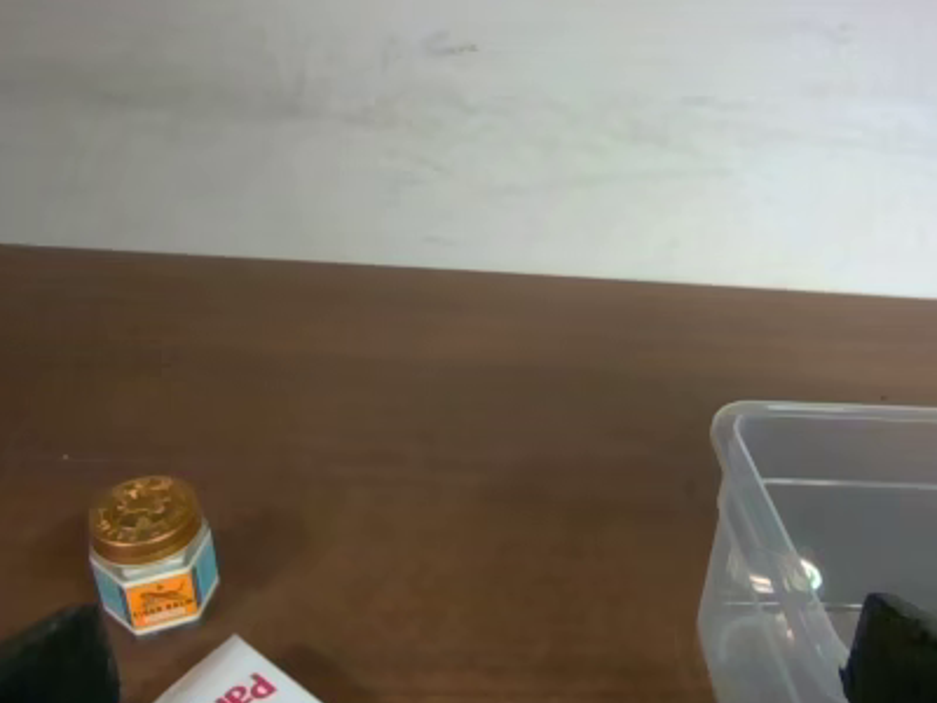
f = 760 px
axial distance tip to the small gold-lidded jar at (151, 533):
14.8cm.
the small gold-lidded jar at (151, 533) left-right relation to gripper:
Left.
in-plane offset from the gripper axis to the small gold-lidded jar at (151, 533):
Left: 12.1cm / down: 10.0cm.
